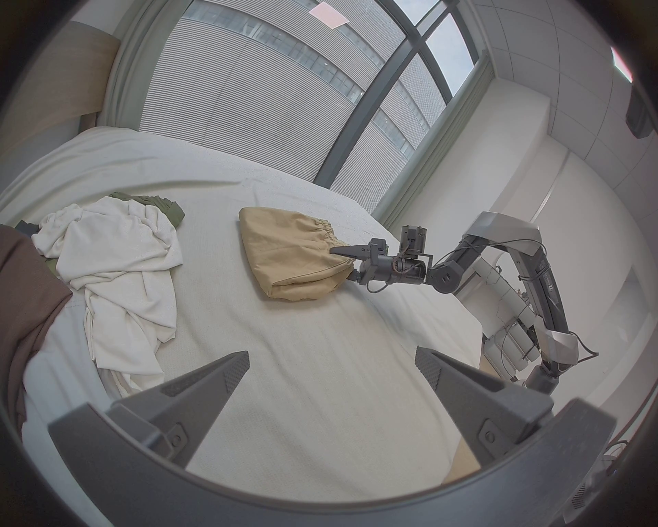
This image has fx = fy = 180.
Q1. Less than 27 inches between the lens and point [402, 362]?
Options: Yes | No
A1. Yes

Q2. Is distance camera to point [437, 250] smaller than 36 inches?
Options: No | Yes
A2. No

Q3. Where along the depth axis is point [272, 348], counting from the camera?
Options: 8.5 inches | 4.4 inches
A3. 8.5 inches

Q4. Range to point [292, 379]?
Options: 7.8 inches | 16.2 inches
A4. 7.8 inches

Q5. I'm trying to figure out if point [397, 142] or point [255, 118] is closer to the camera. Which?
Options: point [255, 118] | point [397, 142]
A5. point [255, 118]

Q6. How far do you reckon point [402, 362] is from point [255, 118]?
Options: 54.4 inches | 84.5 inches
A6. 54.4 inches

